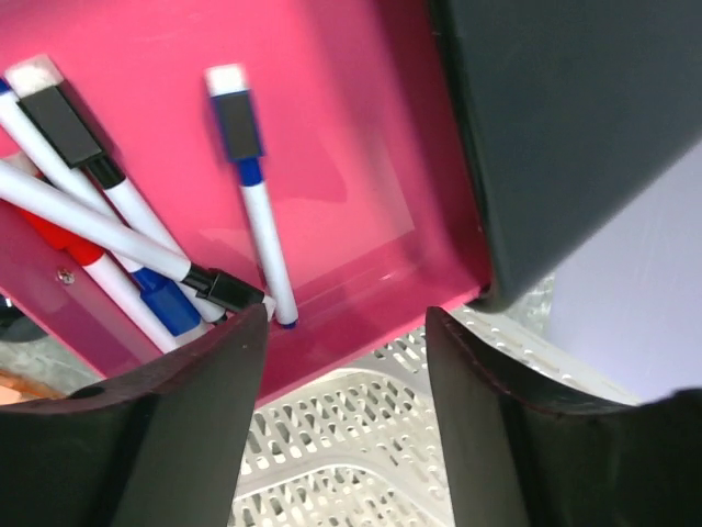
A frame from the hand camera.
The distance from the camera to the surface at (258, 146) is 0.15 meters.
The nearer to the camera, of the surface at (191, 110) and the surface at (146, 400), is the surface at (146, 400).
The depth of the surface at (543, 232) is 0.16 meters.
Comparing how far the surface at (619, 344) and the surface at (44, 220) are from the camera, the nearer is the surface at (44, 220).
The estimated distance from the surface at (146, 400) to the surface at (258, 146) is 0.10 meters.
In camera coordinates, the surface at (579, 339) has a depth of 0.52 meters.
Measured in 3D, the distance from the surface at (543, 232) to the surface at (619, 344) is 0.40 meters.
